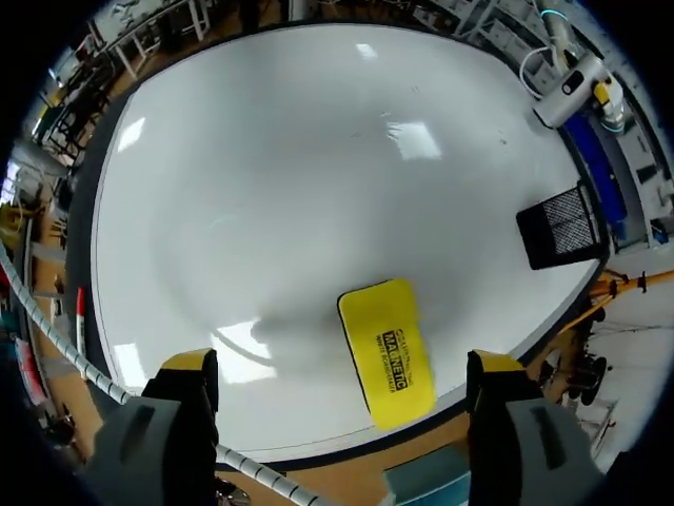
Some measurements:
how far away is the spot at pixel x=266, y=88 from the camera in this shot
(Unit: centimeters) About 19.1 centimeters
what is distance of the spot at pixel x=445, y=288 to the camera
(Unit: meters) About 0.174 meters
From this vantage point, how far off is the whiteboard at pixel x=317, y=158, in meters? About 0.180 meters
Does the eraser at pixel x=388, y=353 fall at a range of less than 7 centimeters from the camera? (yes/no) No
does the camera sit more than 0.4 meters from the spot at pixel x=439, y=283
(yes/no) No
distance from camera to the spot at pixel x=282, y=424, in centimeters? About 14.2 centimeters
